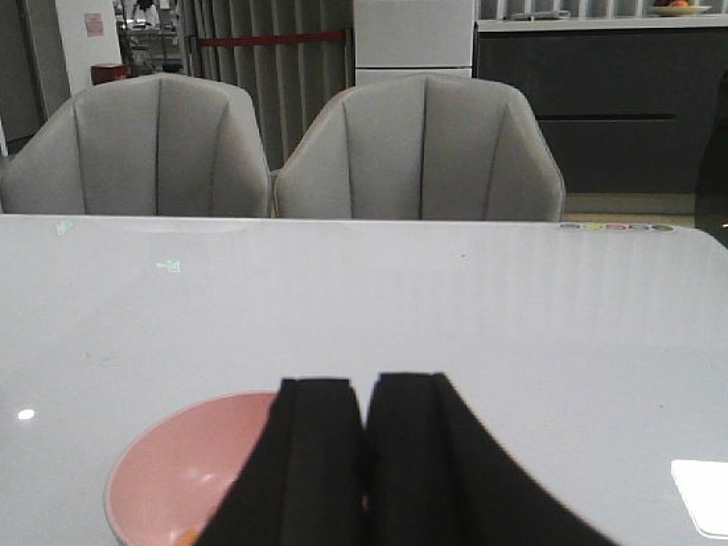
1. Guess how far the spot at (648, 521) is from the lens.
~37.0 cm
2. Guess how far the spot at (510, 485) is from the lens.
~8.2 cm
3. Guess how far the spot at (622, 354) is from the lens.
~54.0 cm
4. Guess how far the spot at (16, 163) is from the lens.
~111.2 cm
5. Guess how far the spot at (290, 422) is from the lens.
~10.0 cm
